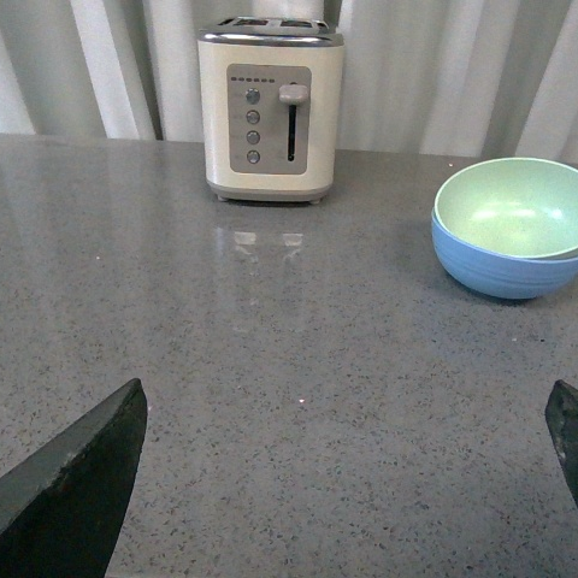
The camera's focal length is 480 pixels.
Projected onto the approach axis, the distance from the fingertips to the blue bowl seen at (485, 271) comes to 0.254 m.
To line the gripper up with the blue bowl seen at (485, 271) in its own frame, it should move 0.138 m right and 0.100 m down.
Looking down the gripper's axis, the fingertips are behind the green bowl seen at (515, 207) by 0.357 m.
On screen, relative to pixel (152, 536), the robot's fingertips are higher.
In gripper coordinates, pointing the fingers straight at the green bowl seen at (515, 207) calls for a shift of 0.199 m right and 0.085 m down.
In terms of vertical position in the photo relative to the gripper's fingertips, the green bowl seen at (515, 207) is further up.
